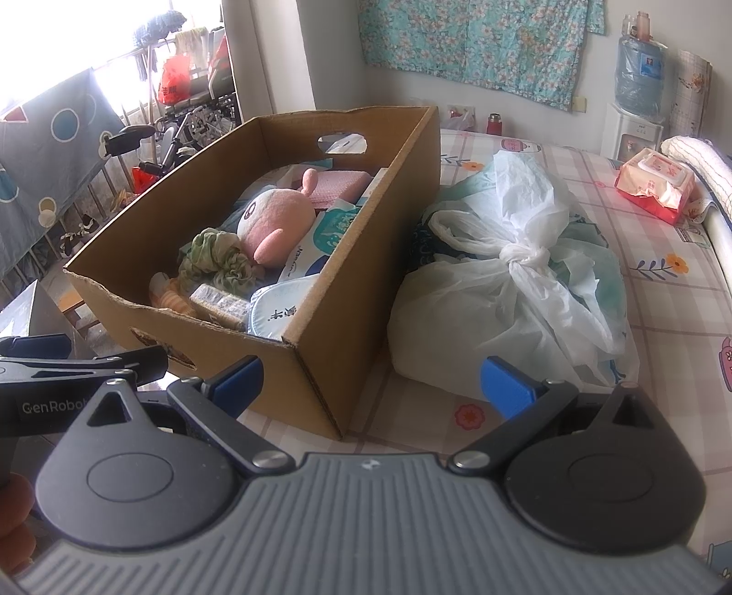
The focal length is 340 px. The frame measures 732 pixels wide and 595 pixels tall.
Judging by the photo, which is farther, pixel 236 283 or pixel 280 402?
pixel 236 283

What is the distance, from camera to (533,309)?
0.664 feet

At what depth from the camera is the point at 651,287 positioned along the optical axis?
0.301 m

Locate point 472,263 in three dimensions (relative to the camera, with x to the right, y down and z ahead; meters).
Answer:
(0.067, -0.016, 0.224)

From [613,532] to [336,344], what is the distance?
6.73 inches

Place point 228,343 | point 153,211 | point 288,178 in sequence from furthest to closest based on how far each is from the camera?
point 288,178, point 153,211, point 228,343

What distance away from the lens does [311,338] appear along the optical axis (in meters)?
0.163

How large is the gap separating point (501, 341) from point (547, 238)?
3.36 inches

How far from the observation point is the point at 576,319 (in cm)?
18.4

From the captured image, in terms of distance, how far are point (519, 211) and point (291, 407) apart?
0.214m

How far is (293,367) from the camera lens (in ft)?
0.530

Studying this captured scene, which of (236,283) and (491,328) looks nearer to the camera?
(491,328)

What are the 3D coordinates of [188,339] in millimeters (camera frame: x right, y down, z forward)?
(-112, 31, 183)

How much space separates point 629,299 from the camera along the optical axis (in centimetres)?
29.2

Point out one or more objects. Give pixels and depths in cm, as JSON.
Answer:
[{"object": "knotted white plastic bag", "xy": [512, 293], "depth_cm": 20.9}]

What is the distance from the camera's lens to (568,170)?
551mm

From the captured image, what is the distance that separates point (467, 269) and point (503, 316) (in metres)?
0.040

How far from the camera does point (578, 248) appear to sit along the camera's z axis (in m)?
0.225
